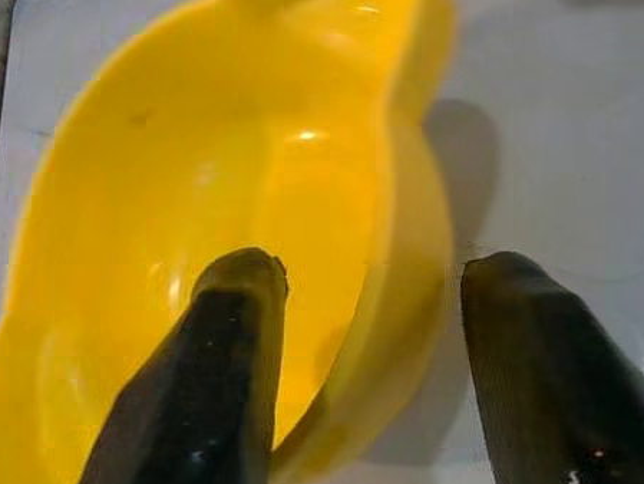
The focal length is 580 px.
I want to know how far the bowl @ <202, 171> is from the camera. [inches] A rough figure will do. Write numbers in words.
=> Seven inches
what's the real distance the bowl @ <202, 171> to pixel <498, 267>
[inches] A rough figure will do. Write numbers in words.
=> Five inches
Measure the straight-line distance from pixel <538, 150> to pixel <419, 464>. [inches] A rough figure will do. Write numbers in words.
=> Three inches
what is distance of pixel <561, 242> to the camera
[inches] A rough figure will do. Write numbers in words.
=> Five inches
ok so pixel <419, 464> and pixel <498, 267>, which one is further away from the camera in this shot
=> Pixel <419, 464>
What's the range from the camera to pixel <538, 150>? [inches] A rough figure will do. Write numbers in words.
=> Five inches
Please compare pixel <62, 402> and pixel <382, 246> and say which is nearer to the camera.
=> Pixel <382, 246>
